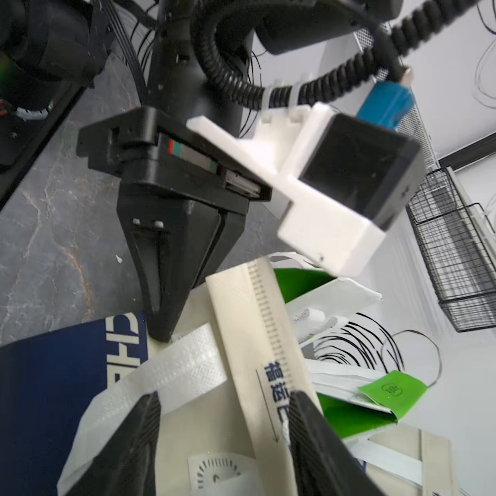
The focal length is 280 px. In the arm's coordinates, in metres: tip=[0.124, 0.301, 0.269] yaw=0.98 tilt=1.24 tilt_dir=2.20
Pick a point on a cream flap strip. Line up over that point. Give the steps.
Cream flap strip: at (260, 344)
Spot straight below the gripper: (111, 423)
Error right in the picture ≈ 0.017 m
Error up in the picture ≈ 0.023 m
Picture right, in the arm's axes = (cos(yaw), sin(yaw)) = (cos(0.98), sin(0.98)) = (0.557, 0.830)
Picture up, in the arm's axes = (-sin(yaw), cos(yaw)) = (-0.830, 0.557)
Move = error right · picture right + error up · picture up = 0.017 · (0.557, 0.830) + 0.023 · (-0.830, 0.557) = (-0.010, 0.027) m
Goal = tip + move = (0.124, 0.301) + (-0.010, 0.027) = (0.114, 0.328) m
Length of the move = √((-0.010)² + 0.027²) = 0.029 m
Lined up to begin with (within 0.02 m)? 0.029 ≥ 0.02, so no
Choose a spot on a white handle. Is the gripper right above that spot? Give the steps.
White handle: at (175, 368)
Spot straight below the gripper: (111, 423)
Error right in the picture ≈ 0.003 m
Error up in the picture ≈ 0.017 m
Picture right, in the arm's axes = (cos(yaw), sin(yaw)) = (cos(0.98), sin(0.98)) = (0.557, 0.830)
Picture up, in the arm's axes = (-sin(yaw), cos(yaw)) = (-0.830, 0.557)
Move = error right · picture right + error up · picture up = 0.003 · (0.557, 0.830) + 0.017 · (-0.830, 0.557) = (-0.012, 0.012) m
Goal = tip + move = (0.124, 0.301) + (-0.012, 0.012) = (0.112, 0.313) m
Length of the move = √((-0.012)² + 0.012²) = 0.017 m
Lined up (within 0.02 m)? 0.017 < 0.02, so yes
